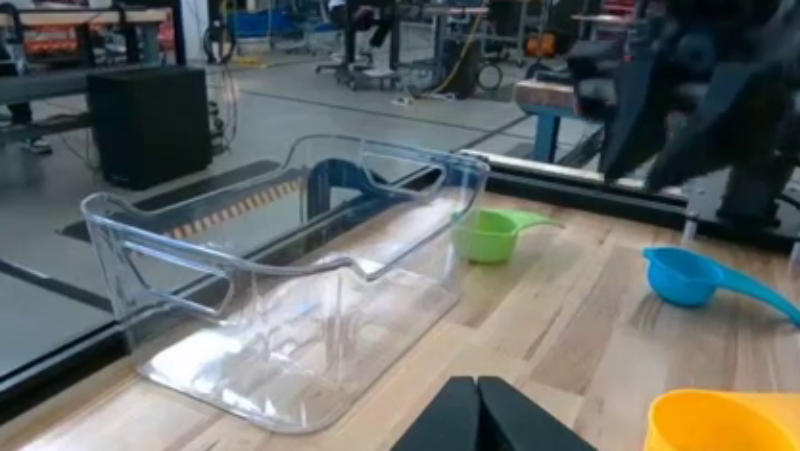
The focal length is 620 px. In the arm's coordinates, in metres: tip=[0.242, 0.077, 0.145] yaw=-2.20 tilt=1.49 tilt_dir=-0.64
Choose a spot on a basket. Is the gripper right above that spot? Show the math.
Basket: pixel (286, 304)
Spot straight below the gripper: below the picture
Offset right in the picture ≈ -0.078 m
Offset up in the picture ≈ 0.203 m
Picture right, in the arm's axes = (cos(yaw), sin(yaw)) = (cos(-2.20), sin(-2.20)) = (-0.589, -0.808)
Picture up, in the arm's axes = (-sin(yaw), cos(yaw)) = (0.808, -0.589)
Move = offset right · picture right + offset up · picture up = -0.078 · (-0.589, -0.808) + 0.203 · (0.808, -0.589) = (0.210, -0.057) m
Goal = tip + move = (0.242, 0.077) + (0.210, -0.057) = (0.452, 0.020) m
Distance to move = √(0.210² + (-0.057)²) = 0.218 m
Lined up (within 0.02 m)? 0.218 ≥ 0.02, so no
